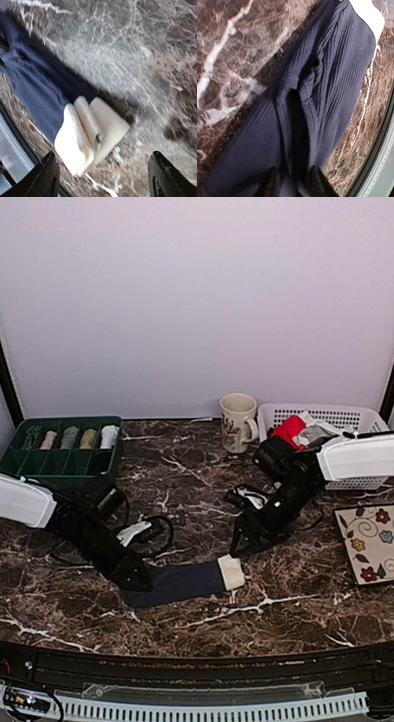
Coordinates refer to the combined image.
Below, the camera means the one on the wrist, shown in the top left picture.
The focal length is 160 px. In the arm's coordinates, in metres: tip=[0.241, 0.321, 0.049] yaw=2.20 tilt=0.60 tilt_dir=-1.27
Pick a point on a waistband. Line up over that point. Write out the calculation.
Waistband: pixel (93, 133)
Where the gripper would land: (127, 140)
Gap right in the picture ~ -0.015 m
Gap up in the picture ~ 0.016 m
Picture right, in the arm's axes = (cos(yaw), sin(yaw)) = (cos(2.20), sin(2.20)) = (-0.589, 0.808)
Picture up, in the arm's axes = (-sin(yaw), cos(yaw)) = (-0.808, -0.589)
Move = gap right * picture right + gap up * picture up = -0.015 * (-0.589, 0.808) + 0.016 * (-0.808, -0.589) = (-0.004, -0.022) m
Target = tip + move = (0.241, 0.321) + (-0.004, -0.022) = (0.237, 0.299) m
Length of the move = sqrt((-0.004)**2 + (-0.022)**2) = 0.022 m
Lined up before the move (within 0.02 m)? 0.022 >= 0.02, so no
